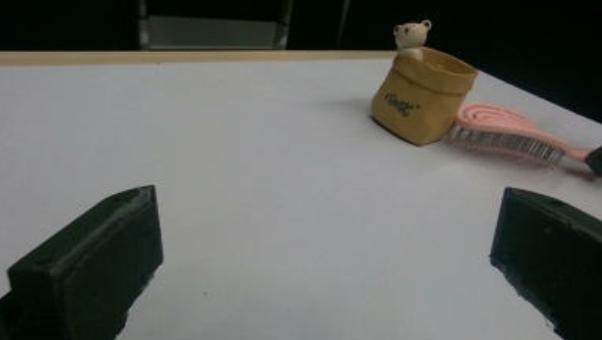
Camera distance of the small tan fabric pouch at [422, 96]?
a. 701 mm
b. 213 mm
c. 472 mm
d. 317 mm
d.

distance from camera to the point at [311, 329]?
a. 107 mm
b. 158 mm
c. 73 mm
b.

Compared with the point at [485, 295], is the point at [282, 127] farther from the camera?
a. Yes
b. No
a.

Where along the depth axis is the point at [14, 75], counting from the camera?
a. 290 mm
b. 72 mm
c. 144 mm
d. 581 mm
a.

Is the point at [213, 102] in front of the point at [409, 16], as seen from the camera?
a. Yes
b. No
a.

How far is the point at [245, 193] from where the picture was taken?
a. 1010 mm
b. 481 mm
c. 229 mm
c.

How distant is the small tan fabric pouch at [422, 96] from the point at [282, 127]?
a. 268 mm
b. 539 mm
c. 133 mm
c.

